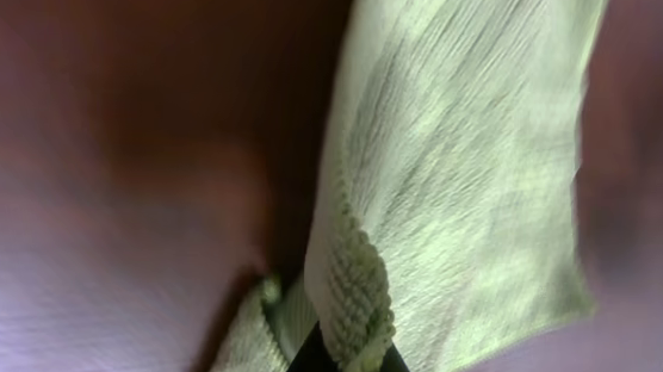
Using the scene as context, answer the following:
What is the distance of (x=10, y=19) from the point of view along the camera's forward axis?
112 millimetres

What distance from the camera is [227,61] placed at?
5.51 inches

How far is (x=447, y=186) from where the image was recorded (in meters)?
0.192

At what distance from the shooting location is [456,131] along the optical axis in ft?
0.623

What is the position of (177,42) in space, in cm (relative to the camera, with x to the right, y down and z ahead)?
(-5.2, -4.8, 13.2)

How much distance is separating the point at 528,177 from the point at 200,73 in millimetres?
188

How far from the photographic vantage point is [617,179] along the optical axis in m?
0.277

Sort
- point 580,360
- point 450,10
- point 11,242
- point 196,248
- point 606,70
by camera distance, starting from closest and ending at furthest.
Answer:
point 11,242 → point 196,248 → point 450,10 → point 606,70 → point 580,360

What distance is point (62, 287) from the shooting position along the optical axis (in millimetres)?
125

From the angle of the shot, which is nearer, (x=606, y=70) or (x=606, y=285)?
(x=606, y=70)

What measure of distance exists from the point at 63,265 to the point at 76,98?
0.173 feet

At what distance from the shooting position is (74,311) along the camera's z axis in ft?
0.419

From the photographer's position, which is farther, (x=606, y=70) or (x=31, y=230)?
(x=606, y=70)

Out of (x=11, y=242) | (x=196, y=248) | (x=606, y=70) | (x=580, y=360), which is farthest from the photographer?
(x=580, y=360)

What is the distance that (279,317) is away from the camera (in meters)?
0.158

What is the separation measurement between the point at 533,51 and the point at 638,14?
0.125m

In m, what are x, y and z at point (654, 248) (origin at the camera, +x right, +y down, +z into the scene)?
(0.280, 0.054, 0.321)

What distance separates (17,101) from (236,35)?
0.069 m

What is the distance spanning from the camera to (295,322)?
0.158m

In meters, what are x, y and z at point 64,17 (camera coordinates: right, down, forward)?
(-0.079, -0.050, 0.117)

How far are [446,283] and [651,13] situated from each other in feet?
0.833

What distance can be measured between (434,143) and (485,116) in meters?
0.037

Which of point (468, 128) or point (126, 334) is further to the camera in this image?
point (468, 128)
